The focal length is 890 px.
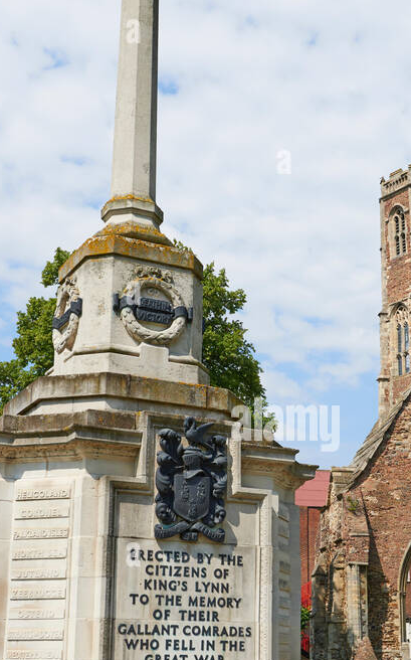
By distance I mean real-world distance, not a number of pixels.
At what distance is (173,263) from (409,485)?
28.3 meters

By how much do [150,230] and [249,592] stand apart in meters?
3.70

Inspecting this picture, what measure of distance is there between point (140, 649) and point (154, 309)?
3.23 meters

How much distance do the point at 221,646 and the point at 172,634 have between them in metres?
0.47

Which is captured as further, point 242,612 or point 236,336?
point 236,336

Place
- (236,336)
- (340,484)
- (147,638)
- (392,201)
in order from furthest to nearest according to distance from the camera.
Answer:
1. (392,201)
2. (340,484)
3. (236,336)
4. (147,638)

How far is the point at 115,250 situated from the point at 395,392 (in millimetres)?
39906

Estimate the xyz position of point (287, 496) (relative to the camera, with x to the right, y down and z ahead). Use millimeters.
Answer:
(797, 1613, 8503)

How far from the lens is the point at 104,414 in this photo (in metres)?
7.46

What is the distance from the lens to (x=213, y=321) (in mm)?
28470

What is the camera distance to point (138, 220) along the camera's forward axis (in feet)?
30.1

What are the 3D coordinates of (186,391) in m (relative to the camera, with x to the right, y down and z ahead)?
(-0.17, 0.57, 8.12)

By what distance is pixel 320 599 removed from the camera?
33.2m

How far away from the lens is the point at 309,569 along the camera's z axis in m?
59.0

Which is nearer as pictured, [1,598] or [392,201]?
[1,598]

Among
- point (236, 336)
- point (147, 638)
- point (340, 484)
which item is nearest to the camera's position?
point (147, 638)

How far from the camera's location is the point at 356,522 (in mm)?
33249

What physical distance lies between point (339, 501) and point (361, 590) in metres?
3.77

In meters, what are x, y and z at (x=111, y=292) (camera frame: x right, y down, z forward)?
(-0.88, -0.33, 8.61)

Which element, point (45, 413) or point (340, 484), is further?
point (340, 484)

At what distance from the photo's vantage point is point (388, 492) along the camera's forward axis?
34687mm

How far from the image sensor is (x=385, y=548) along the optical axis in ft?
110

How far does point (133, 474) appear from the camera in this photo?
7435mm
